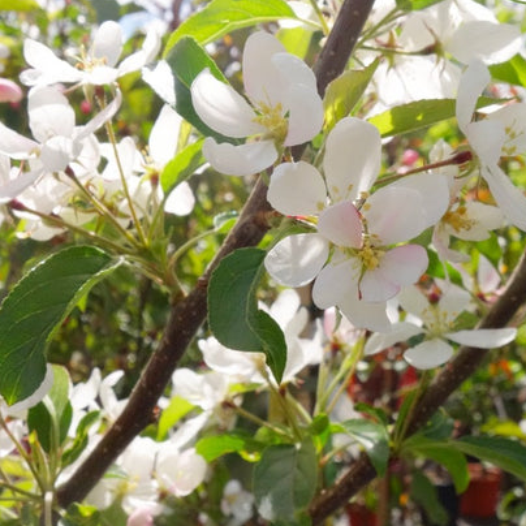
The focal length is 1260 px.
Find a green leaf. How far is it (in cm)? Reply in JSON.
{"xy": [39, 317], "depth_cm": 34.6}
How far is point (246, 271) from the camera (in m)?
0.332
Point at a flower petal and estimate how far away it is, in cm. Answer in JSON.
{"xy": [352, 158], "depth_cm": 31.3}
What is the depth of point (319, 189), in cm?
31.3
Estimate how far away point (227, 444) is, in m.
0.449
